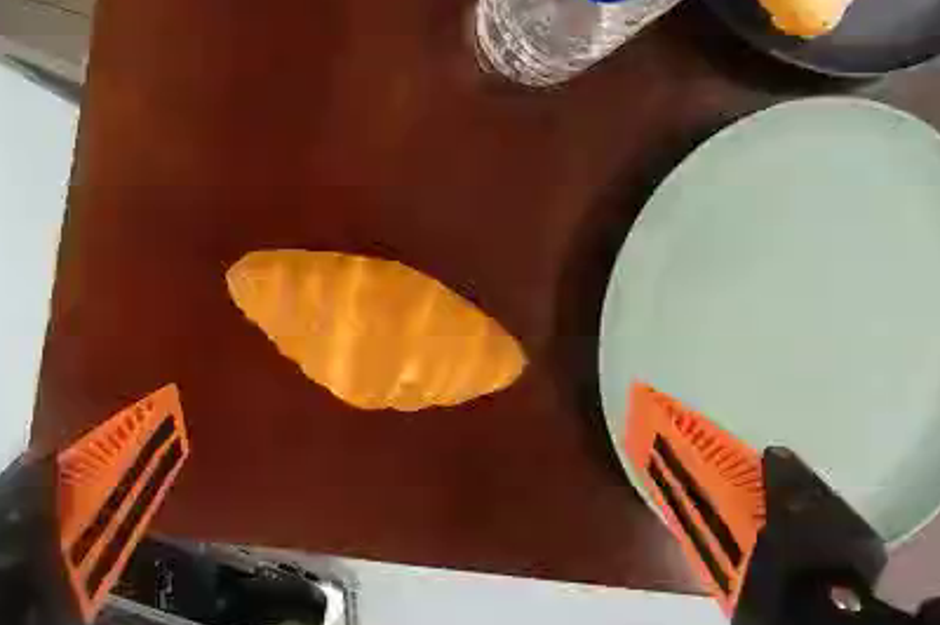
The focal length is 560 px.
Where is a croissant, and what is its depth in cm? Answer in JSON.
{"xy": [374, 334], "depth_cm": 23.8}
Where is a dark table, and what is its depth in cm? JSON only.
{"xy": [405, 506], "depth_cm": 29.3}
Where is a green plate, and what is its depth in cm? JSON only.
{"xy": [811, 320], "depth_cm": 30.8}
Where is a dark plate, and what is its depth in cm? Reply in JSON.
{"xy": [915, 34], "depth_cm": 30.0}
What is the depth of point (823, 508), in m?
0.117
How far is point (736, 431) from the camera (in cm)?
30.8
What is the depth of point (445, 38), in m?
0.273
